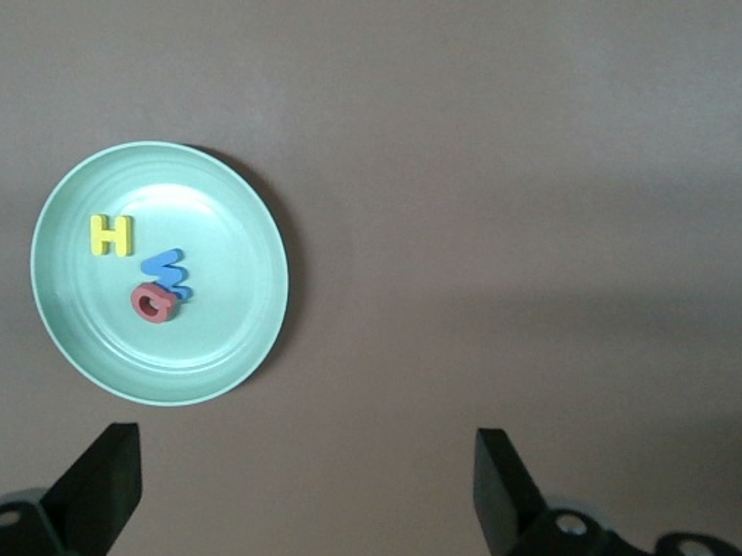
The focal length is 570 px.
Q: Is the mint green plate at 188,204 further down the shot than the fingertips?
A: No.
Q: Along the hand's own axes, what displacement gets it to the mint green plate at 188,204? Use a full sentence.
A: For the jaws to reach the mint green plate at 188,204, they need to travel 108 mm left, 66 mm up and 272 mm forward.
